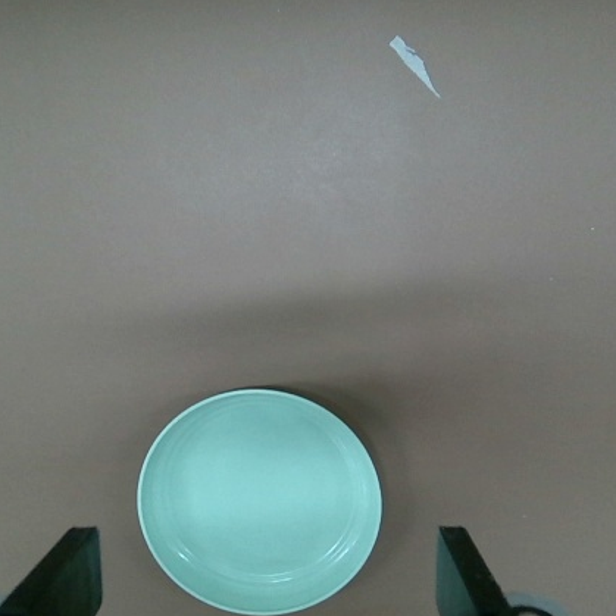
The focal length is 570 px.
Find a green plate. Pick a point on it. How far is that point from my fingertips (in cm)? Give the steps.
Where the fingertips would meet: pixel (270, 539), depth ≈ 16.4 cm
Green plate: pixel (260, 505), depth ≈ 47.7 cm
Ahead = object depth - fingertip depth = 47.7 - 16.4 = 31.3 cm
Right of the fingertips ≈ -2.7 cm
Down from the fingertips ≈ 8.9 cm
Straight-line distance = sqrt(ahead^2 + right^2 + down^2) = sqrt(31.3^2 + (-2.7)^2 + 8.9^2) = 32.7 cm
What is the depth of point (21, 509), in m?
0.487
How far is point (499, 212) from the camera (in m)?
0.435
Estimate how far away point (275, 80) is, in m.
0.419
